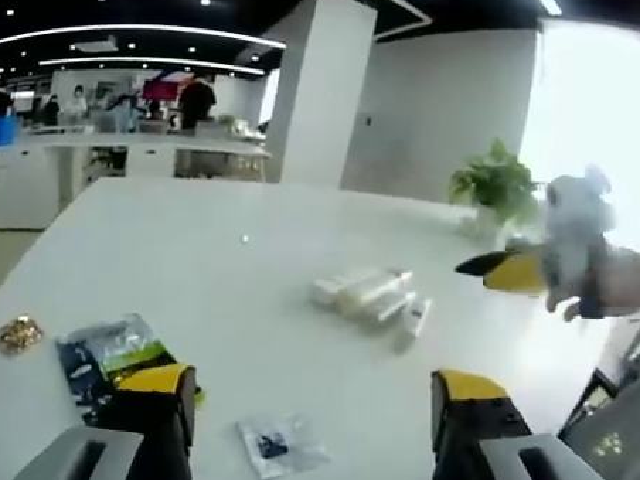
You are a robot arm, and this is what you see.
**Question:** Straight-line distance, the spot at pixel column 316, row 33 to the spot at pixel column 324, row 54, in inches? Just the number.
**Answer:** 9.0

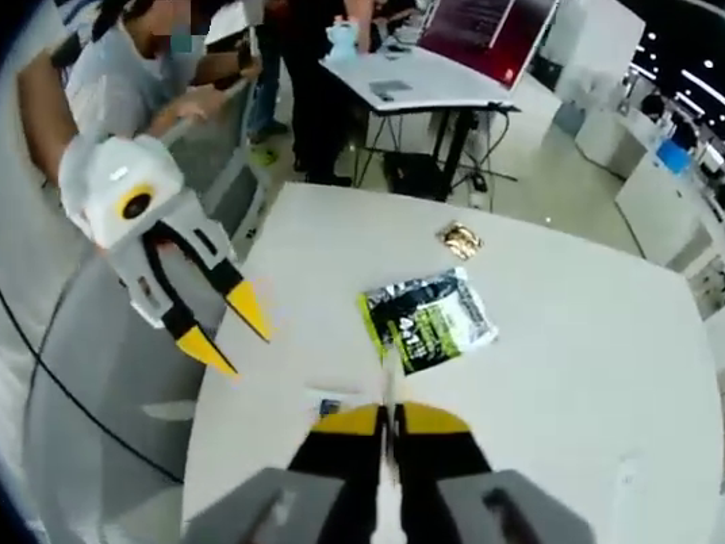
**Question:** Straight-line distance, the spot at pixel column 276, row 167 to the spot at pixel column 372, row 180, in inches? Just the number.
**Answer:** 25.9

